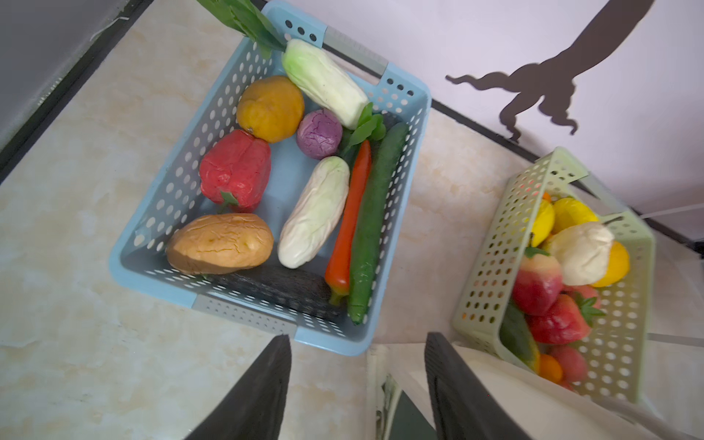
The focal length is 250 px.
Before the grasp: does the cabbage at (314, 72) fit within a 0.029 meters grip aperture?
no
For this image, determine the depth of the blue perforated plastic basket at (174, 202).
22.1 centimeters
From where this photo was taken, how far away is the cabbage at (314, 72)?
27.9 centimeters
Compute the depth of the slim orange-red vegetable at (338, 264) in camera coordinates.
24.9 centimeters
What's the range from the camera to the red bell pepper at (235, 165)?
23.8 centimeters
